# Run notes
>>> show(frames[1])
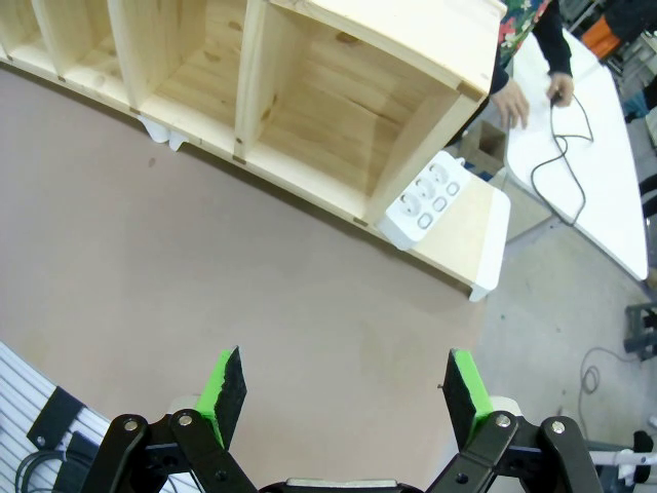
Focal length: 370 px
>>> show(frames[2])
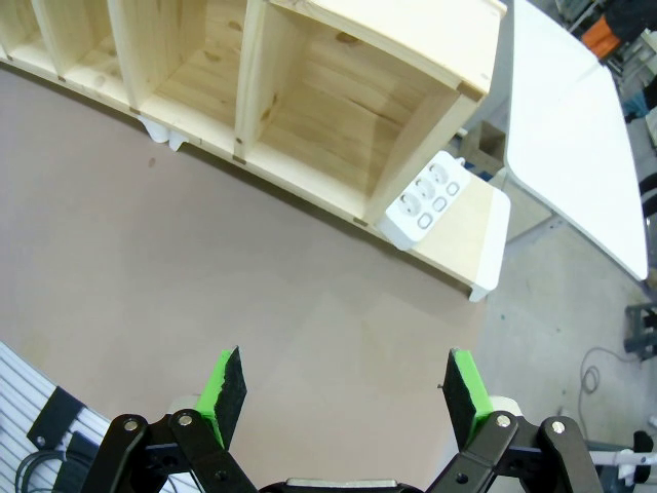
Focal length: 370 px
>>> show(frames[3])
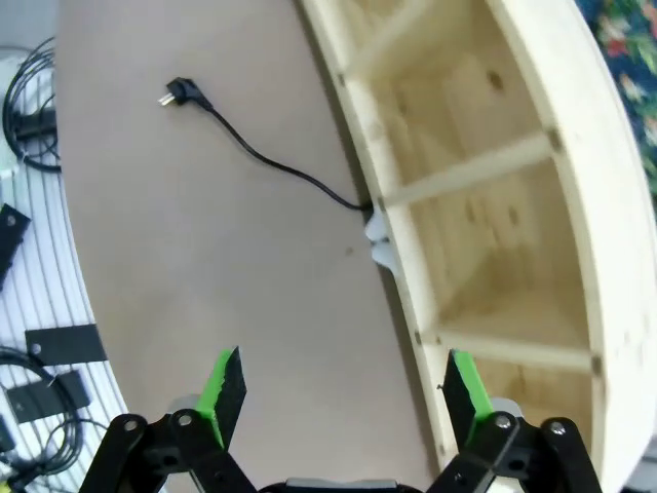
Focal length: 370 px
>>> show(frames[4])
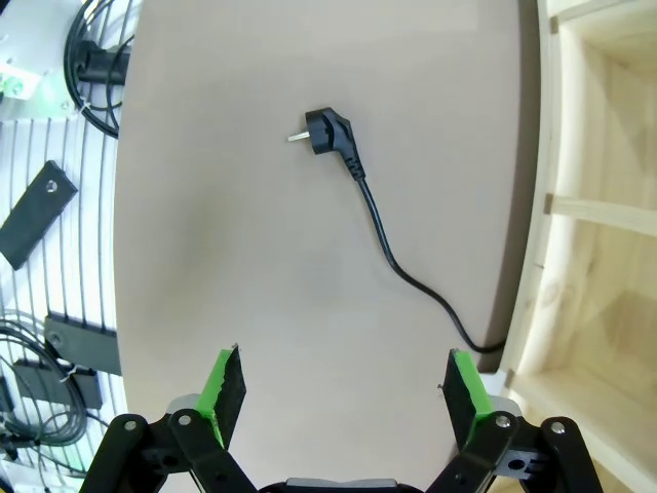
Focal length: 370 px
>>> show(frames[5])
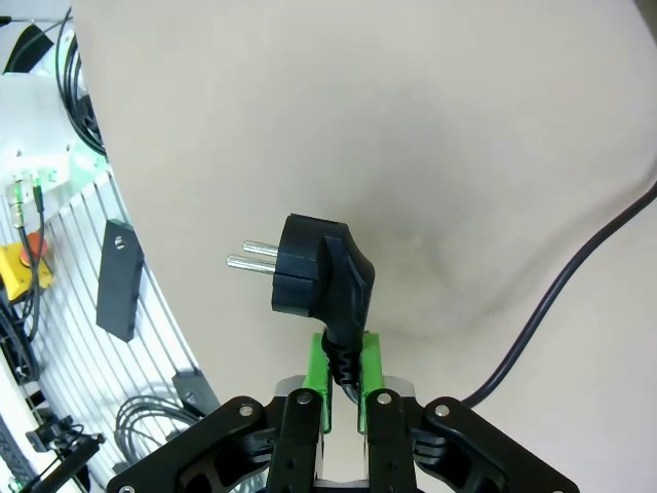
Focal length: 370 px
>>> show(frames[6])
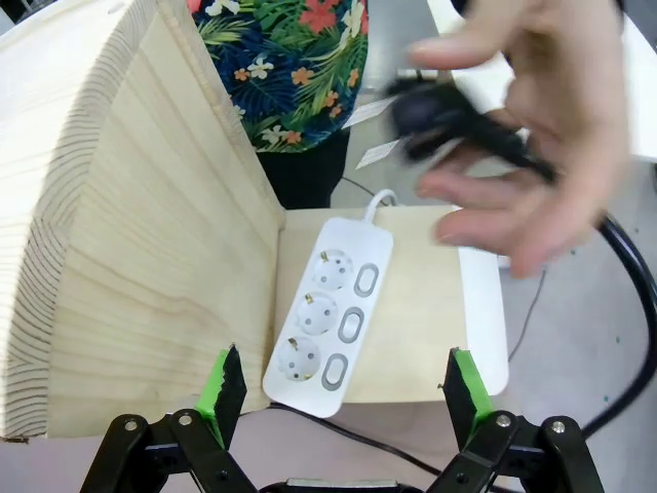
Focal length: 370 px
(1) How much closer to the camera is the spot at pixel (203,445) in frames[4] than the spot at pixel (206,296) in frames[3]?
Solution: 0.362 m
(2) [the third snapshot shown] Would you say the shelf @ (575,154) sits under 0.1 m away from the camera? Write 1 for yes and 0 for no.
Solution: 0
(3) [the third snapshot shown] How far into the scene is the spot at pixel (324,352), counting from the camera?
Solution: 0.504 m
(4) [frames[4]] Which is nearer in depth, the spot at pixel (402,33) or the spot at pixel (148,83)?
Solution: The spot at pixel (148,83)
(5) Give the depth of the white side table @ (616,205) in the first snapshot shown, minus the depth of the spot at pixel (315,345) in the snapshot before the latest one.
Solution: 0.718 m
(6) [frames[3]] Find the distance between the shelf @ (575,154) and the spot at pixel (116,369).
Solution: 0.525 m
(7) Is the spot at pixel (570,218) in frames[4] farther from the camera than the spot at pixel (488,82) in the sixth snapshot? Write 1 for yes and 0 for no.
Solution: 0
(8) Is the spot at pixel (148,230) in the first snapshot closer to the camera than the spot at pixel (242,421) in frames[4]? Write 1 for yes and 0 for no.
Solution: 0
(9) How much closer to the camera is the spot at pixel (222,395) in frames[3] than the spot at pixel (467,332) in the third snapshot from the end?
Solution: 0.284 m
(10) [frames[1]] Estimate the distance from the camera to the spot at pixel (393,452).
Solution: 0.473 m
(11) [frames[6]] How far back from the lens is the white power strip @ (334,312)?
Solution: 0.315 m
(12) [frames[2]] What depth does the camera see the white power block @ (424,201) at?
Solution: 0.515 m
